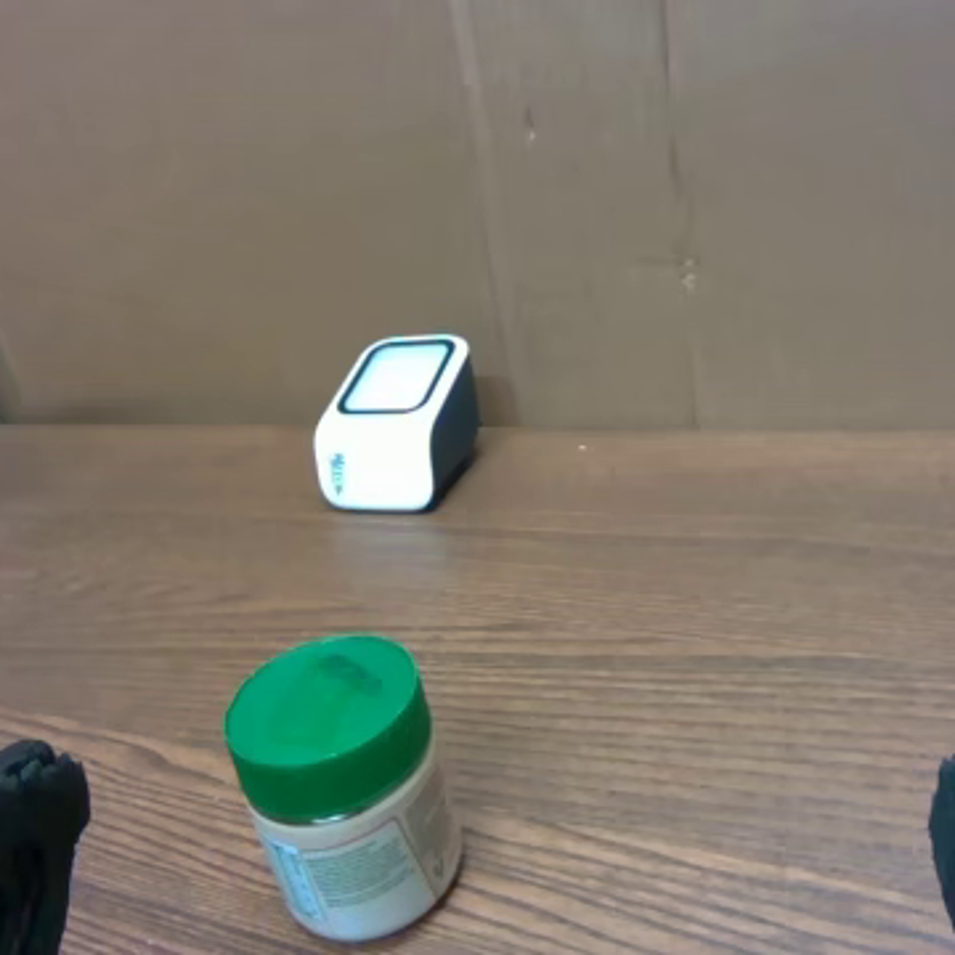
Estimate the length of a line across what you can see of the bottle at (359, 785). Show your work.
Real size ≈ 6.1 cm
Edge pixels: (250, 814), (437, 765)
Apparent size = sqrt((437 - 250)^2 + (814 - 765)^2) = 193 px
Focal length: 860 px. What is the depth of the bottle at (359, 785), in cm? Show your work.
Depth = focal length * real size / apparent size = 860 * 6.1 / 193 = 27.2 cm
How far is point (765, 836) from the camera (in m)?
0.31
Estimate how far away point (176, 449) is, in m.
0.78
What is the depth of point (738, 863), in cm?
29.9
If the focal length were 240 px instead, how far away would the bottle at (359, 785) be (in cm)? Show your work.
Depth = focal length * real size / apparent size = 240 * 6.1 / 193 = 7.6 cm
